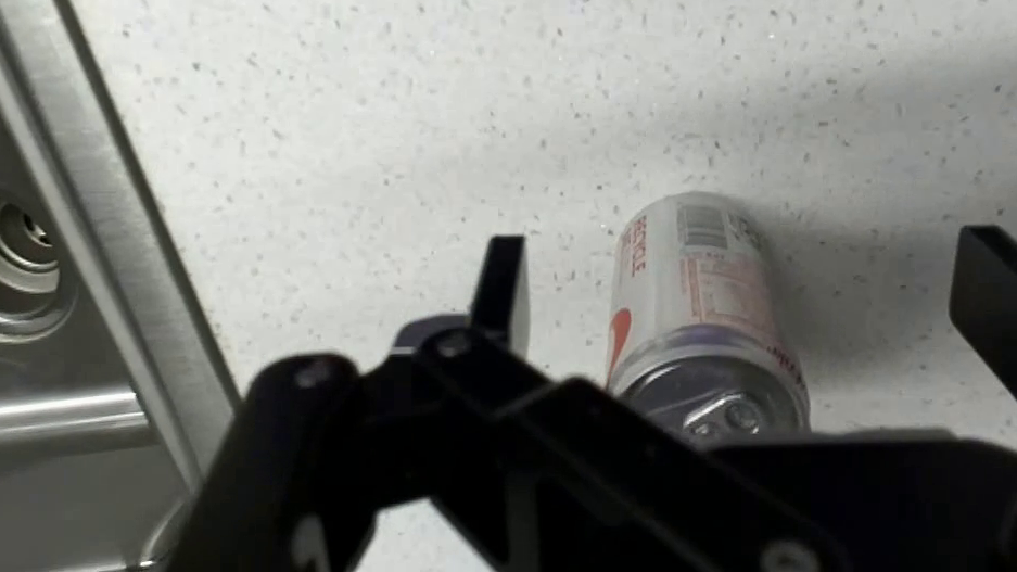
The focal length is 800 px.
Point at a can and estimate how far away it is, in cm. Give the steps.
Pixel: (694, 291)
Opposite edges: (609, 327), (774, 309)
Size in the image = √((774 - 609)² + (327 - 309)²) = 166 px
Physical size ≈ 5.0 cm
Distance from the camera = focal length × physical size / size in the image = 800 × 5.0 / 166 = 24.1 cm
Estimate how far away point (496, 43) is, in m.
0.283
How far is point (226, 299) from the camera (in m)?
0.332
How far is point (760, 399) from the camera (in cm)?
20.8
